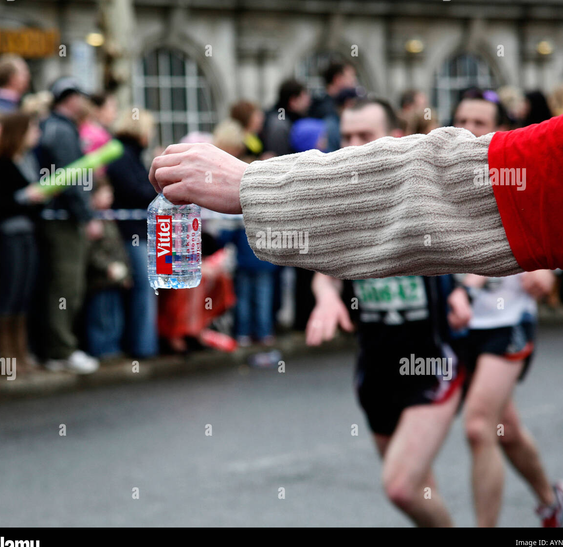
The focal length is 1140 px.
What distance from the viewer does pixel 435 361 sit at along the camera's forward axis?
4632 mm

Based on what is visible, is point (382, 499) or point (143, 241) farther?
point (143, 241)

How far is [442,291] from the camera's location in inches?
190

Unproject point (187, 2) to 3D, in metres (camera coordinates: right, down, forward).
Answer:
(-2.12, -6.09, 25.49)

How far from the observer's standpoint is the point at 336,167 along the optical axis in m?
2.14

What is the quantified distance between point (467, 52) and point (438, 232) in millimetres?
29601

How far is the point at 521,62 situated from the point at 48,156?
24.1 meters

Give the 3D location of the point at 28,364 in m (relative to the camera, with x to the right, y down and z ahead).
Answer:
(-2.10, 0.76, 9.49)

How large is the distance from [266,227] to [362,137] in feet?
10.5

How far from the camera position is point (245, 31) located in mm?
26482

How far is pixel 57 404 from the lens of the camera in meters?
8.87

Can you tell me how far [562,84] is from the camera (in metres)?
13.8

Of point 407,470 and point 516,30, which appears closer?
point 407,470

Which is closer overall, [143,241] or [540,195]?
[540,195]

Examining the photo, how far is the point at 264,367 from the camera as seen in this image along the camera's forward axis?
1059 centimetres

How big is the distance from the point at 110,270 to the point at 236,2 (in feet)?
57.7

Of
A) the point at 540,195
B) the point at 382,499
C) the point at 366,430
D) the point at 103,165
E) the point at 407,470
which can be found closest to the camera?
the point at 540,195

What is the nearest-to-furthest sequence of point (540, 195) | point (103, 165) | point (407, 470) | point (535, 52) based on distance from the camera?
point (540, 195) < point (407, 470) < point (103, 165) < point (535, 52)

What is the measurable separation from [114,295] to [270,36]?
17.8 m

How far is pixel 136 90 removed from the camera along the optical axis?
2540 centimetres

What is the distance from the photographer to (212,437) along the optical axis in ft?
24.9

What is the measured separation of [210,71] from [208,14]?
131 centimetres

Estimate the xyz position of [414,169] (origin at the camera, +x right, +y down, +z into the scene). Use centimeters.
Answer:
(24, -19, 209)
